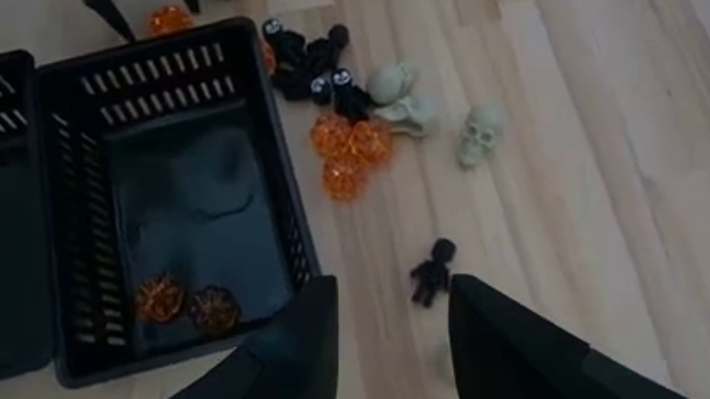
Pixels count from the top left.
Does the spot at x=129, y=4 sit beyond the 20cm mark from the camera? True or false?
True.
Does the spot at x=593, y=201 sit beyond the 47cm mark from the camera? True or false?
False.
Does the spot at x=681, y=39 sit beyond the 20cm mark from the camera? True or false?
True.
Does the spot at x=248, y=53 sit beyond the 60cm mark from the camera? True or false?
False.
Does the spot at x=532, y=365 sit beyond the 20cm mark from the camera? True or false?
False.
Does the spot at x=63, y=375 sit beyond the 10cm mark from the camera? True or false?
True.
